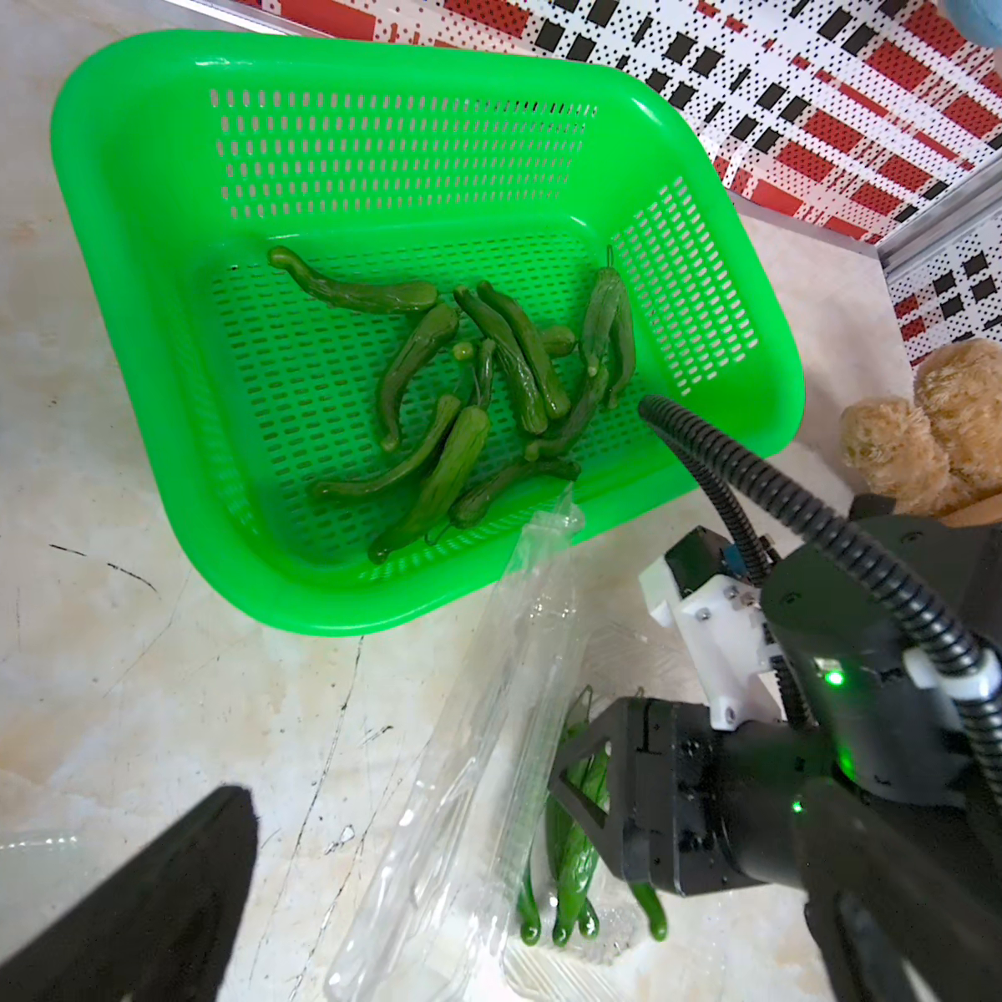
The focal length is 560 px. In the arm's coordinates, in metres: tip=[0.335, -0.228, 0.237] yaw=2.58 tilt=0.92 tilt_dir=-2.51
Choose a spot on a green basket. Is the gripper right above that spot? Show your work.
Green basket: pixel (449, 169)
Where the gripper would land: (331, 755)
Error right in the picture ~ 0.032 m
Error up in the picture ~ 0.334 m
Picture right, in the arm's axes = (cos(yaw), sin(yaw)) = (cos(2.58), sin(2.58)) = (-0.846, 0.533)
Picture up, in the arm's axes = (-sin(yaw), cos(yaw)) = (-0.533, -0.846)
Move = error right * picture right + error up * picture up = 0.032 * (-0.846, 0.533) + 0.334 * (-0.533, -0.846) = (-0.205, -0.266) m
New position = tip + move = (0.335, -0.228) + (-0.205, -0.266) = (0.130, -0.494) m
Distance to move = sqrt((-0.205)**2 + (-0.266)**2) = 0.336 m
Lined up (within 0.02 m)? 0.336 >= 0.02, so no
